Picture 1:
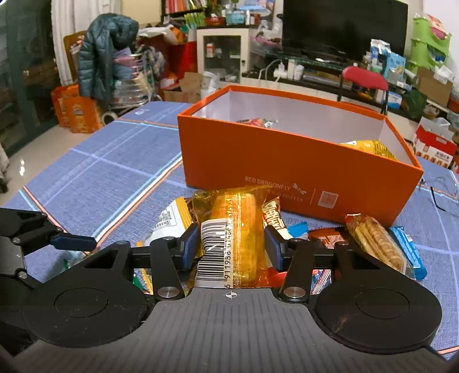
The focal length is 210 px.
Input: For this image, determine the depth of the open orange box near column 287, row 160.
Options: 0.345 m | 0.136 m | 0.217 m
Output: 0.217 m
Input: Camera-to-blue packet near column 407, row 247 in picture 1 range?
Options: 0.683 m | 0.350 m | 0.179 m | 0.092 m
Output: 0.179 m
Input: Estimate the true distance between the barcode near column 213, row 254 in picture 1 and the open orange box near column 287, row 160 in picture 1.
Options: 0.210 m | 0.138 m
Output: 0.138 m
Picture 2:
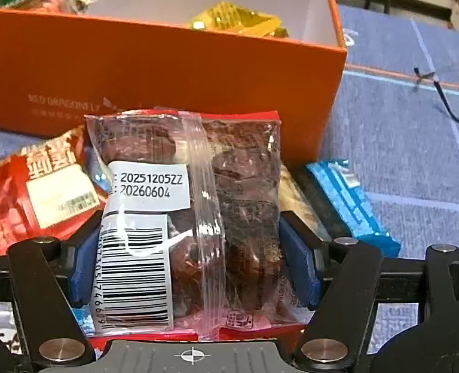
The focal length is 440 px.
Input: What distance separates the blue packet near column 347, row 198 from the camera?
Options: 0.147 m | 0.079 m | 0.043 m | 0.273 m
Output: 0.273 m
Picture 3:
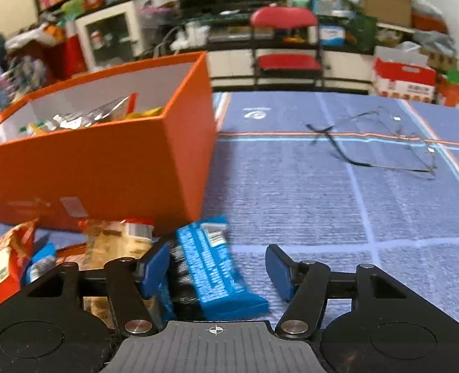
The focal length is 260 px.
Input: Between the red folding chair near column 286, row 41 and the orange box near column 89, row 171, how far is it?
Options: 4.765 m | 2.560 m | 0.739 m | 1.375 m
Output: 1.375 m
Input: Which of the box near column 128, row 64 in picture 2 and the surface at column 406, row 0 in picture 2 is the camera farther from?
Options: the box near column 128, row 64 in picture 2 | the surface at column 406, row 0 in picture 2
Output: the surface at column 406, row 0 in picture 2
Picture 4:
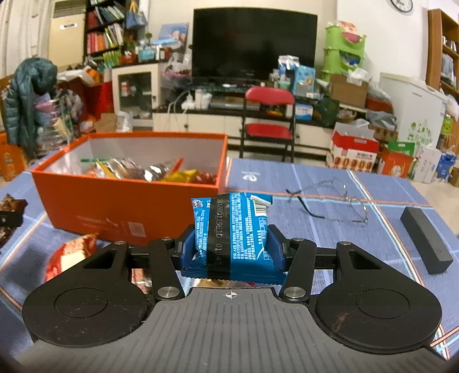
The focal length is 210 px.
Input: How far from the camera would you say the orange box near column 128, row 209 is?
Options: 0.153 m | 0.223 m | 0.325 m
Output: 0.223 m
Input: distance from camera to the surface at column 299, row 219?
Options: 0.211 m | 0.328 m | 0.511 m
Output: 0.328 m
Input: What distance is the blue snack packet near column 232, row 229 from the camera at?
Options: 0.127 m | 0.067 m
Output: 0.127 m
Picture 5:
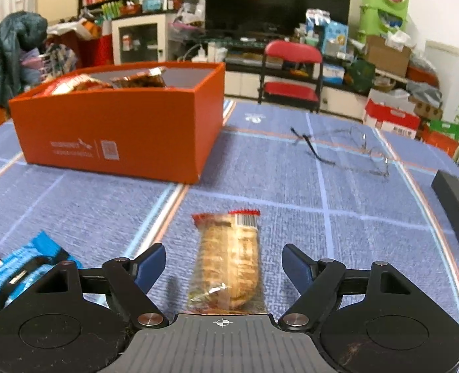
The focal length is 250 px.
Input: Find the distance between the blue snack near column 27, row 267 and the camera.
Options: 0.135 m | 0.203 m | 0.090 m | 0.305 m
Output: 0.135 m
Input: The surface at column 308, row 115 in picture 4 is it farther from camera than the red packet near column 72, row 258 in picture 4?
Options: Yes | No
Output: Yes
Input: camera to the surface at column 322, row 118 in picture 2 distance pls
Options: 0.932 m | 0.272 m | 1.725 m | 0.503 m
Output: 0.272 m
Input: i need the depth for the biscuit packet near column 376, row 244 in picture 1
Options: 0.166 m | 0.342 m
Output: 0.166 m
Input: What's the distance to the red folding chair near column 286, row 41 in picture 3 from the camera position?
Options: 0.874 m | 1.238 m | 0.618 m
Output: 1.238 m
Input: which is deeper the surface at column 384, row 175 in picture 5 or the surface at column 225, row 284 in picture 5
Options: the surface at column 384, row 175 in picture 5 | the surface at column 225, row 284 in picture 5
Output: the surface at column 384, row 175 in picture 5
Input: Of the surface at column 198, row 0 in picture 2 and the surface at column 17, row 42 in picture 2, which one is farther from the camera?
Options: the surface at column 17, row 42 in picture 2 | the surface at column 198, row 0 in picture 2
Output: the surface at column 198, row 0 in picture 2
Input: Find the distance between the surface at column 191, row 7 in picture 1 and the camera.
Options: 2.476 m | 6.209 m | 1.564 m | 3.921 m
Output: 1.564 m
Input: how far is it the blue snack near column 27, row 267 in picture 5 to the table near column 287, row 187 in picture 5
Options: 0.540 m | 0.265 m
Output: 0.265 m
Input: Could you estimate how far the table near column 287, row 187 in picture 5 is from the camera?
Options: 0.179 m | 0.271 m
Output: 0.271 m
